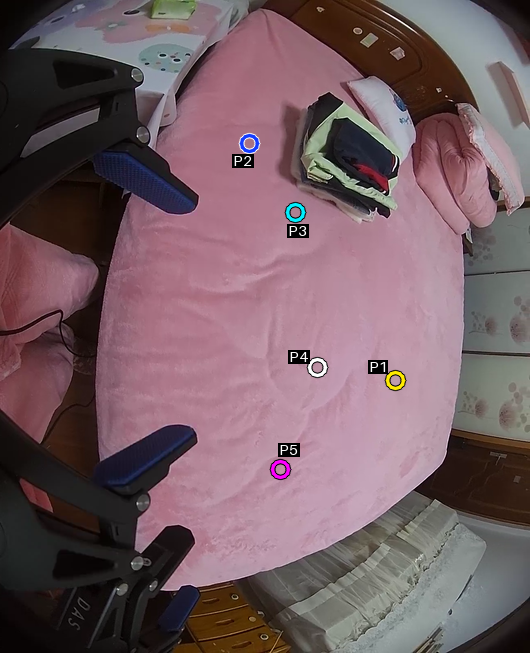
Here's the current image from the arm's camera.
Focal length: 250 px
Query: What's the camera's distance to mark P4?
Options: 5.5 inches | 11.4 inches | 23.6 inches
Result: 23.6 inches
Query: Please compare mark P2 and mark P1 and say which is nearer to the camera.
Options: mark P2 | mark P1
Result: mark P2
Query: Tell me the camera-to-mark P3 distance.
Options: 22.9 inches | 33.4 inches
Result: 22.9 inches
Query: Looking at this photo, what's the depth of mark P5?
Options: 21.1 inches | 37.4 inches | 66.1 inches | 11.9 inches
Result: 21.1 inches
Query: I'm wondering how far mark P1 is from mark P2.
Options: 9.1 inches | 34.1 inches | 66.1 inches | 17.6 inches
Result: 34.1 inches
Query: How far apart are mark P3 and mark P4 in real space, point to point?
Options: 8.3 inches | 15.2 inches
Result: 15.2 inches
